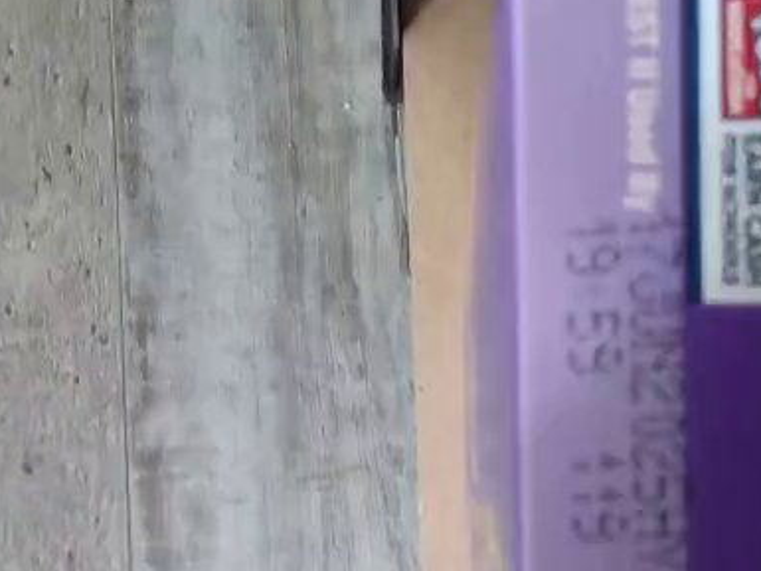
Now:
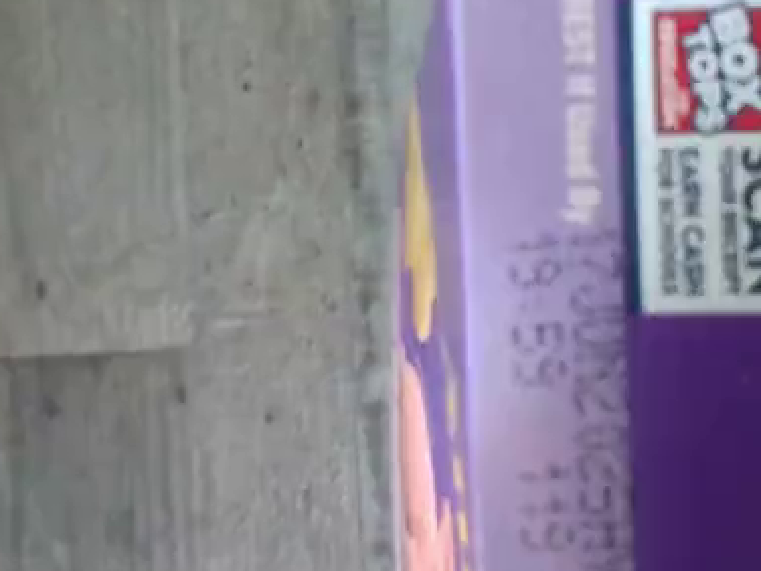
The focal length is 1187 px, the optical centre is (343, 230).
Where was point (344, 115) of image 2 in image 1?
[120, 113]
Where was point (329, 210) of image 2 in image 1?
[101, 224]
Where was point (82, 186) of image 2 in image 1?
out of view
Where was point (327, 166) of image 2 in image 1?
[99, 174]
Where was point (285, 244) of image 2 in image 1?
[50, 263]
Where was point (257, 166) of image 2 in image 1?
[18, 174]
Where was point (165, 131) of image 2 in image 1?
out of view
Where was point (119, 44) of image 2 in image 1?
out of view
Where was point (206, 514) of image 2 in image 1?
out of view
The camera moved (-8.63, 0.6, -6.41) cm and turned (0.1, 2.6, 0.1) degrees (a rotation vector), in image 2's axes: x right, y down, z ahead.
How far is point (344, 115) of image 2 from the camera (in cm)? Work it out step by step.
Same point in image 1: (120, 113)
Lens distortion: small
With the camera's turn undone = (120, 113) rotated by (-0.1, -2.6, -0.1) degrees = (64, 114)
Parallax in x = 64 - 344 = -280 px
Pixels from centre = 64 - 343 = -279 px
Depth = (focal length × move right - pixels from centre × move ahead) / parallax = (1187 × (-8.63) - (-279) × (-6.41)) / (-280) = (-10243.81 - 1788.39) / (-280) = -12032.2 / (-280) = 43.0 cm
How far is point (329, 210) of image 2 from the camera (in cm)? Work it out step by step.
Same point in image 1: (101, 224)
Lens distortion: small
With the camera's turn undone = (101, 224) rotated by (-0.1, -2.6, -0.1) degrees = (44, 226)
Parallax in x = 44 - 329 = -285 px
Pixels from centre = 44 - 343 = -299 px
Depth = (focal length × move right - pixels from centre × move ahead) / parallax = (1187 × (-8.63) - (-299) × (-6.41)) / (-285) = (-10243.81 - 1916.59) / (-285) = -12160.4 / (-285) = 42.7 cm
